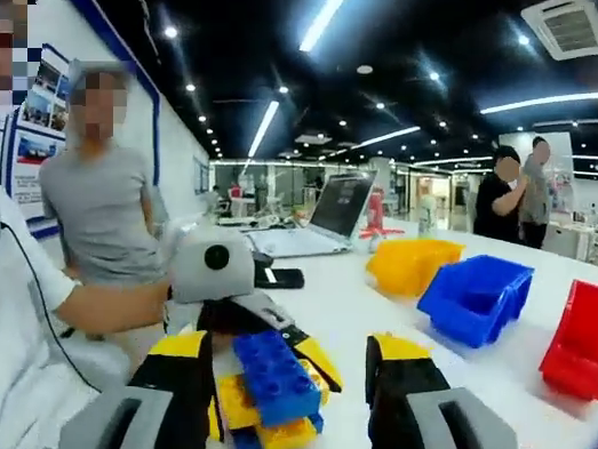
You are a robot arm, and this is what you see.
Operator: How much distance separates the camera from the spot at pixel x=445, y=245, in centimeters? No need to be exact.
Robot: Around 44 centimeters.
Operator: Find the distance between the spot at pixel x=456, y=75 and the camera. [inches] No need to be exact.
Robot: Around 93 inches.
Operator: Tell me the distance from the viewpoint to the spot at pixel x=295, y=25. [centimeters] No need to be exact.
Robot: Around 198 centimeters.
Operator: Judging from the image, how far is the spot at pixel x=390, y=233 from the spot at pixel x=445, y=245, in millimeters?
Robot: Around 560 millimeters.
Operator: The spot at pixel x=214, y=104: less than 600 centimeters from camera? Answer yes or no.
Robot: Yes.
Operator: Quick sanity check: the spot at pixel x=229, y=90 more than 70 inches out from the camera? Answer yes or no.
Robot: Yes.
